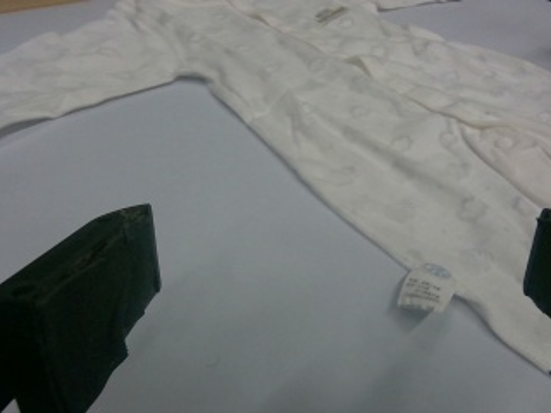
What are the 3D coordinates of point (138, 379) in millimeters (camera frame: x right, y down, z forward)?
(-50, 63, 140)

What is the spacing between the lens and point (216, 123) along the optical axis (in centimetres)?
25.2

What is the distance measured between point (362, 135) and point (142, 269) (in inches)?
7.95

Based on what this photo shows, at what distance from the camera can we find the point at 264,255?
7.11 inches

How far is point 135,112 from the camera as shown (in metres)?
0.254

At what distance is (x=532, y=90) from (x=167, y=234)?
33.0 cm

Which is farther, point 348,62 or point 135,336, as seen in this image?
point 348,62

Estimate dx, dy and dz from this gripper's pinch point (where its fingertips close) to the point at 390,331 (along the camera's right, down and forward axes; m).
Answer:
(0.030, 0.046, 0.044)

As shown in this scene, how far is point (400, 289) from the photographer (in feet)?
0.558

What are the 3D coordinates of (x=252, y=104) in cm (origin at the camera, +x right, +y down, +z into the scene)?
(-1.6, -7.3, 26.8)

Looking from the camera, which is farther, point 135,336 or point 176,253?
point 176,253

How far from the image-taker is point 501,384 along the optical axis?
142 mm

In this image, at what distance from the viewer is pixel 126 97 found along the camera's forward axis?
0.267 m

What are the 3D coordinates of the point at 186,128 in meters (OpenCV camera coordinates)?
(-0.056, -0.050, 0.246)

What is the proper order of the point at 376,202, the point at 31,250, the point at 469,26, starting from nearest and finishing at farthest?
1. the point at 31,250
2. the point at 376,202
3. the point at 469,26

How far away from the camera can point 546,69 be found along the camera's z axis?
1.127 ft

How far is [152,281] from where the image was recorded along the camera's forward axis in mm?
84

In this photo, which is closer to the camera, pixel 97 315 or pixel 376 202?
pixel 97 315

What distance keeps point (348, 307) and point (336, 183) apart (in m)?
0.080

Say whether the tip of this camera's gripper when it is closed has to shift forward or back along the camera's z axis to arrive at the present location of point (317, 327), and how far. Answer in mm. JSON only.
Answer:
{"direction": "forward", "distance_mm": 44}

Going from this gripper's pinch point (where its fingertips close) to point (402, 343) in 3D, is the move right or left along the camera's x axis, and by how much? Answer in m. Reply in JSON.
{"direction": "right", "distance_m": 0.034}

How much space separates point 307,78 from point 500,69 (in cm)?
19.4

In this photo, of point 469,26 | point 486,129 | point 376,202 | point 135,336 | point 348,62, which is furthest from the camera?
point 469,26

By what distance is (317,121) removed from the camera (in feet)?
0.854

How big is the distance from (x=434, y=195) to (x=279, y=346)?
12.9cm

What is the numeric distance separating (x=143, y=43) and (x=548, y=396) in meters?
0.354

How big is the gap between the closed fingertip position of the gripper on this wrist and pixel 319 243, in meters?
0.076
